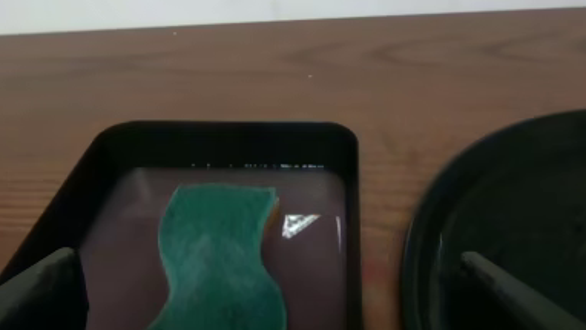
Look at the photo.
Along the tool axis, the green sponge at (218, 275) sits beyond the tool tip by 12.5 centimeters.
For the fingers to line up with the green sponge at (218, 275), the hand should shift 2.5 centimeters to the left.
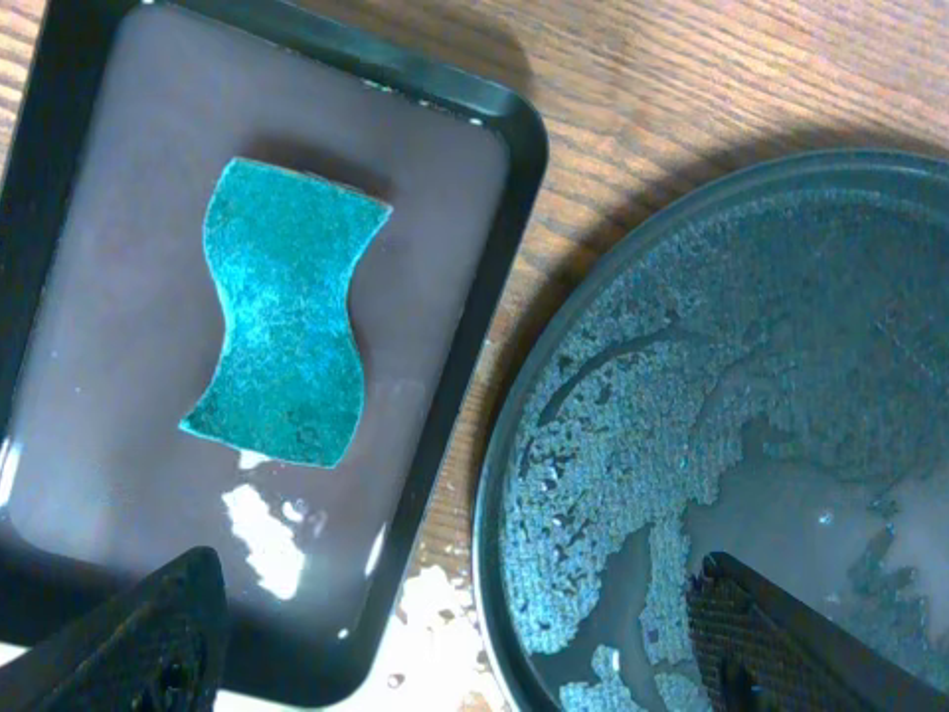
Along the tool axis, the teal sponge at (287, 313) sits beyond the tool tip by 16.8 centimeters.
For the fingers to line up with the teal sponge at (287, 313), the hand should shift 6.8 centimeters to the left.
